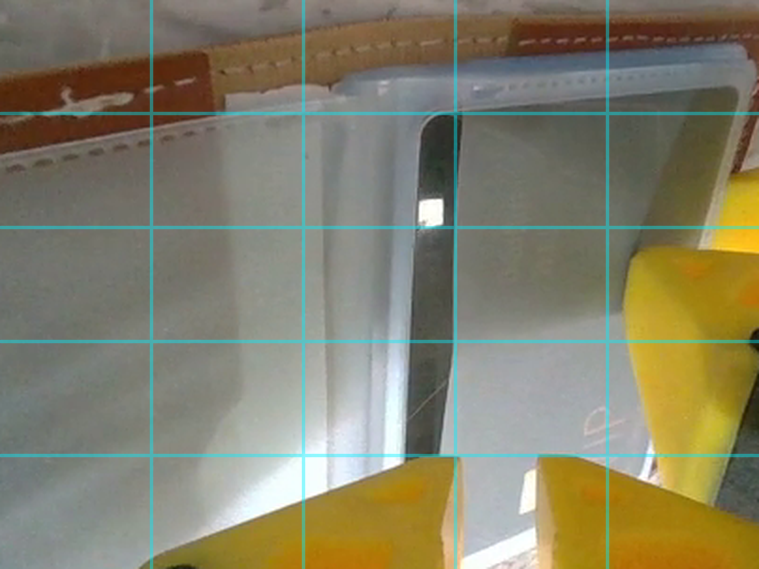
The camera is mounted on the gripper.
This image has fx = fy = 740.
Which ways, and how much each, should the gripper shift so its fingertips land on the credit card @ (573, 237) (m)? right 0.011, up 0.020, forward 0.032
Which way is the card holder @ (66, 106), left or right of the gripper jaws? left
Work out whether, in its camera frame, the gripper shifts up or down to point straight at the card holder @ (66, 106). up
